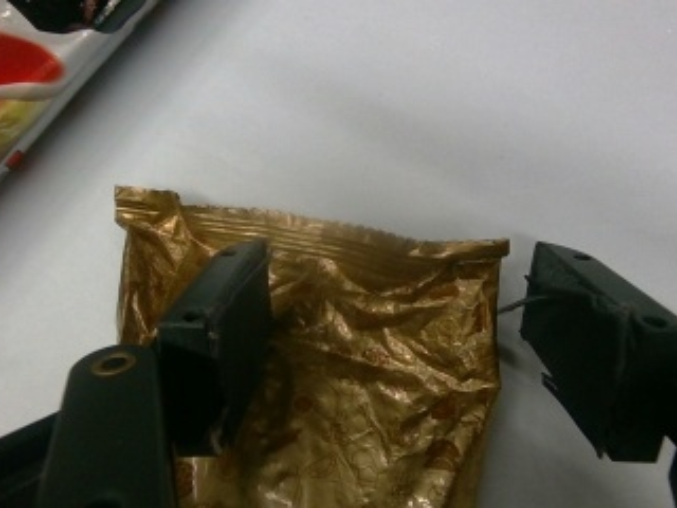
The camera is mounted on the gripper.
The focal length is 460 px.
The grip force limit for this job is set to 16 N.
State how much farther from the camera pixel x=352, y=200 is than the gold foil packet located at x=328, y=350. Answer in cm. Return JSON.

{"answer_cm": 4.1}

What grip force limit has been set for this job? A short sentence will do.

The grip force limit is set to 16 N.

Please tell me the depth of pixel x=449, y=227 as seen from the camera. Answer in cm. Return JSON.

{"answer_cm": 11.6}

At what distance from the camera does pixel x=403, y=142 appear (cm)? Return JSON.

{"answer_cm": 12.7}

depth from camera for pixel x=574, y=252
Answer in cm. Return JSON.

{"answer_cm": 8.5}

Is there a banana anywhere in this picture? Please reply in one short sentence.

No, there is no banana in view.

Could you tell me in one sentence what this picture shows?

A crinkled gold foil packet lies on a white surface between two black gripper fingers, with part of a colorful package visible in the top left corner.

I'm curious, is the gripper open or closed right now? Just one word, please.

Open

